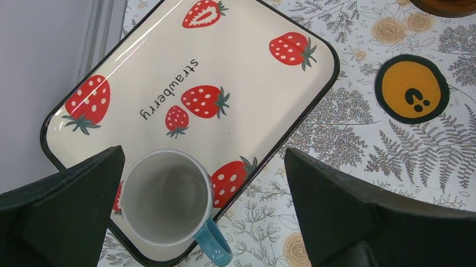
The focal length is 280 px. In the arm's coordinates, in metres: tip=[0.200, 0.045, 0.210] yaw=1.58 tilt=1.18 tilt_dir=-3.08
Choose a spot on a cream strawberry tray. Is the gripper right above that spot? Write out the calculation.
Cream strawberry tray: pixel (241, 45)
Spot straight below the gripper: (228, 182)
Gap right in the image ≈ 0.024 m
Gap up in the image ≈ 0.185 m
Image right, in the arm's axes = (cos(yaw), sin(yaw)) = (cos(1.58), sin(1.58)) = (-0.009, 1.000)
Image up, in the arm's axes = (-sin(yaw), cos(yaw)) = (-1.000, -0.009)
Move = gap right * image right + gap up * image up = 0.024 * (-0.009, 1.000) + 0.185 * (-1.000, -0.009) = (-0.185, 0.022) m
Target = tip + move = (0.200, 0.045) + (-0.185, 0.022) = (0.015, 0.067) m
Length of the move = sqrt((-0.185)^2 + 0.022^2) = 0.186 m
Lined up (within 0.02 m)? 0.186 >= 0.02, so no
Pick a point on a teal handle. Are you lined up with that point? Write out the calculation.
Teal handle: pixel (213, 244)
Spot straight below the gripper: (228, 182)
Gap right in the image ≈ -0.009 m
Gap up in the image ≈ -0.060 m
Image right, in the arm's axes = (cos(yaw), sin(yaw)) = (cos(1.58), sin(1.58)) = (-0.009, 1.000)
Image up, in the arm's axes = (-sin(yaw), cos(yaw)) = (-1.000, -0.009)
Move = gap right * image right + gap up * image up = -0.009 * (-0.009, 1.000) + (-0.060) * (-1.000, -0.009) = (0.060, -0.008) m
Target = tip + move = (0.200, 0.045) + (0.060, -0.008) = (0.260, 0.037) m
Length of the move = sqrt(0.060^2 + (-0.008)^2) = 0.061 m
Lined up (within 0.02 m)? 0.061 >= 0.02, so no
